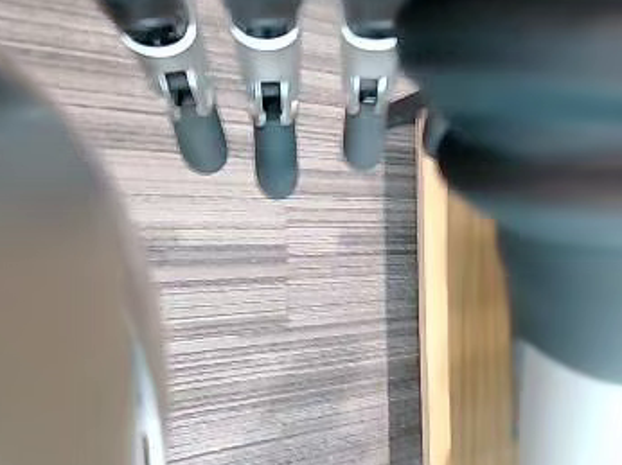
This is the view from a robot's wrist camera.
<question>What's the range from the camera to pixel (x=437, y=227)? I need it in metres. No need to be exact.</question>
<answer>Roughly 0.61 metres.</answer>
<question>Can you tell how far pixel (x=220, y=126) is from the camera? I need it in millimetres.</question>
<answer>Roughly 166 millimetres.</answer>
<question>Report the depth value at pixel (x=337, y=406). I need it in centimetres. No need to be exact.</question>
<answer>Roughly 66 centimetres.</answer>
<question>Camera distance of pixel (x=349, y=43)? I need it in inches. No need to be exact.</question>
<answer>Roughly 5 inches.</answer>
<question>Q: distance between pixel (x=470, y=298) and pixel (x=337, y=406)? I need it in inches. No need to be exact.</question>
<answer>Roughly 8 inches.</answer>
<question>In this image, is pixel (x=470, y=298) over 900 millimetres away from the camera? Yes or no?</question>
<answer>No.</answer>
